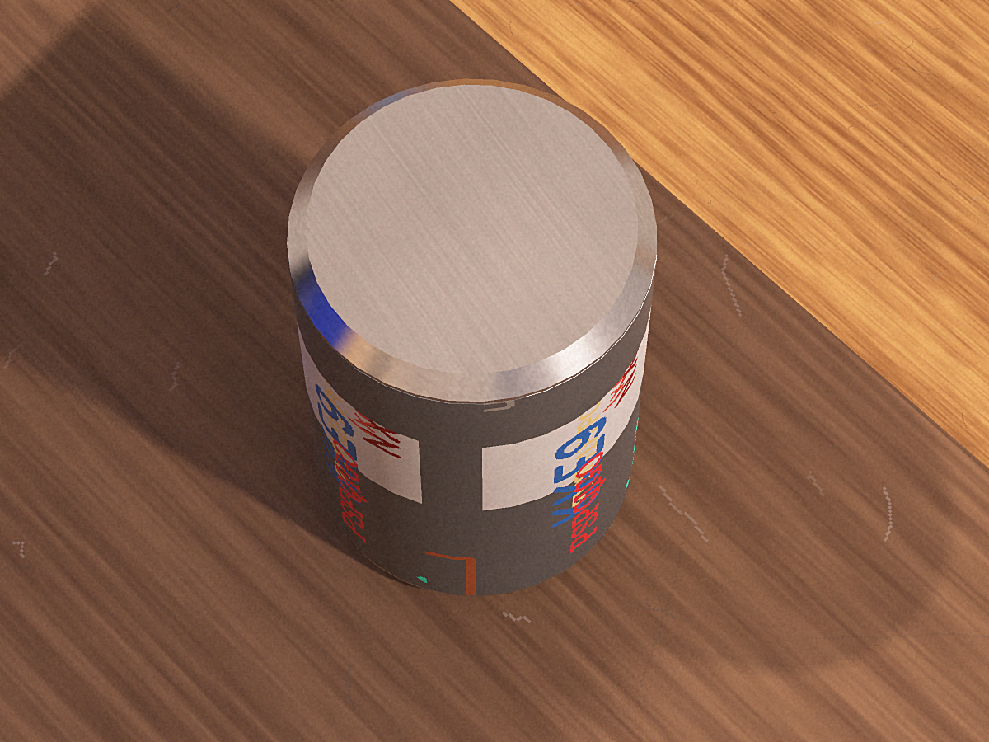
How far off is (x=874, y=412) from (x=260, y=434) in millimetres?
146

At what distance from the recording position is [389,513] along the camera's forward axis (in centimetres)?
57.0

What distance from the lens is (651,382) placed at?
630 millimetres

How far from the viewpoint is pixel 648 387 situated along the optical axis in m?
0.630

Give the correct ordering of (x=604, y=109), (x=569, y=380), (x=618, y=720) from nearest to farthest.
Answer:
(x=569, y=380) < (x=618, y=720) < (x=604, y=109)

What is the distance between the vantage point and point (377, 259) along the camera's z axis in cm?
51.9

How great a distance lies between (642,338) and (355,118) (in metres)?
0.074

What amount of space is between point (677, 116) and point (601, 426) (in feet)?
3.488

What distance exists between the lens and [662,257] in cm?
64.5

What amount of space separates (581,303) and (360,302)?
4.3 cm

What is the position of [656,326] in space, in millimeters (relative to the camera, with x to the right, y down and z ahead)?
(39, -11, 637)

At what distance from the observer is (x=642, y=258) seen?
521 millimetres

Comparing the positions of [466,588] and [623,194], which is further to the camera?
[466,588]

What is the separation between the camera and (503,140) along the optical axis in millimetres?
532

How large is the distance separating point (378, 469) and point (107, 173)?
0.144 m

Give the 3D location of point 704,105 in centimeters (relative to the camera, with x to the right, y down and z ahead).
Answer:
(12.7, -16.1, 159.7)

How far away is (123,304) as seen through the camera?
25.17 inches

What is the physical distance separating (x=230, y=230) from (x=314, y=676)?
0.389 feet

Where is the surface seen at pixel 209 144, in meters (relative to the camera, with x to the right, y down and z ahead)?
(-0.071, -0.057, 0.660)

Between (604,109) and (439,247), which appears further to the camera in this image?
(604,109)

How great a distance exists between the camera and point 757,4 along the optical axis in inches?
64.15

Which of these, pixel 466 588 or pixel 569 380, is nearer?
pixel 569 380

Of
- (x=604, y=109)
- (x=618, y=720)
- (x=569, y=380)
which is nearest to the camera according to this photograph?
(x=569, y=380)
